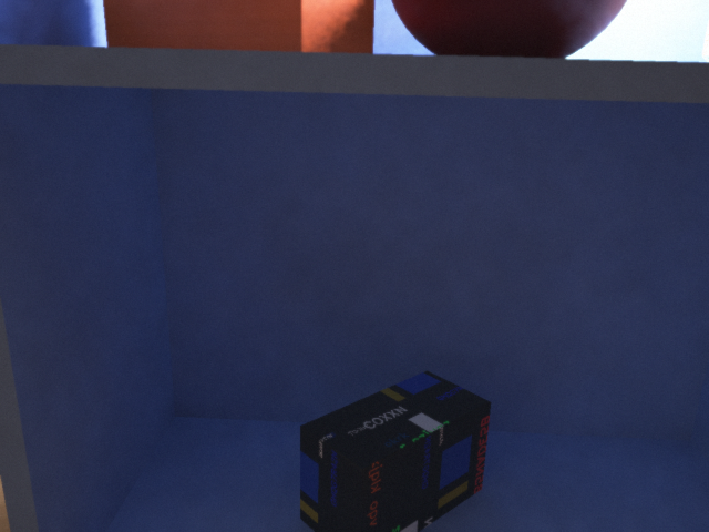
Say which is more distant from the camera: the box @ 393,458 or pixel 43,227. -> The box @ 393,458
How far away from the viewer does the bowl @ 506,26 sit? -> 0.289 m
Okay, how far behind pixel 435,518 does pixel 245,290 sit? -> 0.076 m
dist pixel 497,451 to the bowl @ 506,26? -> 0.327 m
